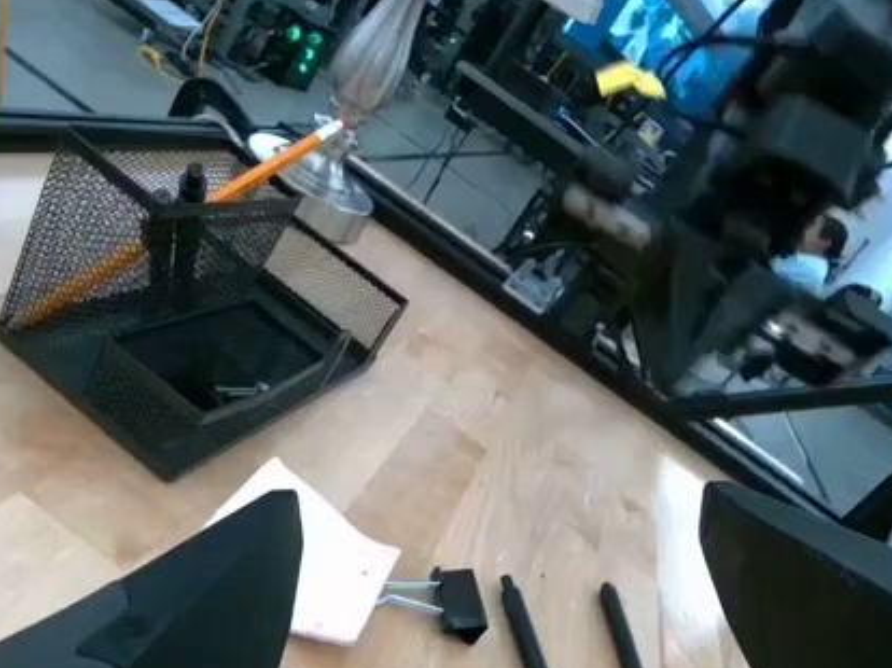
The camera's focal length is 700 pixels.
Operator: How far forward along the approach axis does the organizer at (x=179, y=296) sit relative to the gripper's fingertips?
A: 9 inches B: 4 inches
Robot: A
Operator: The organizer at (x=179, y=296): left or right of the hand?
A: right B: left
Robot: B
